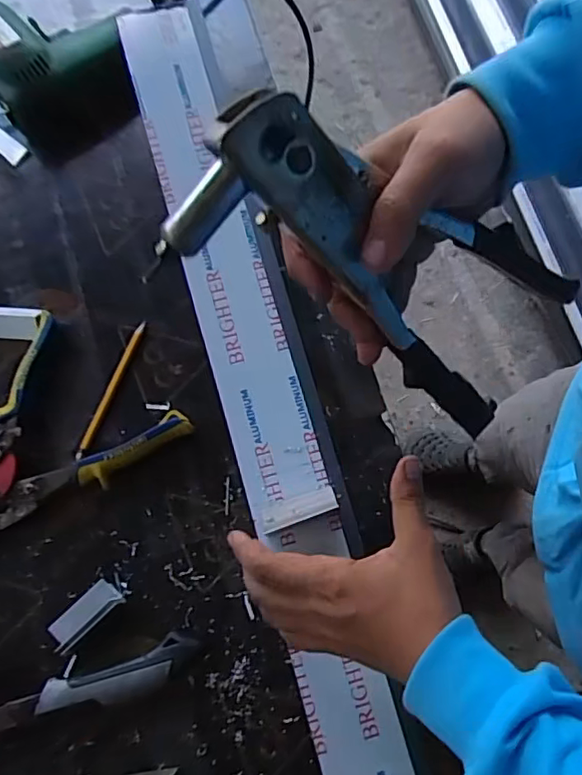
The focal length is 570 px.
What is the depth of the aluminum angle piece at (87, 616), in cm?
47.9
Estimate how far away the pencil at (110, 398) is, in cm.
52.1
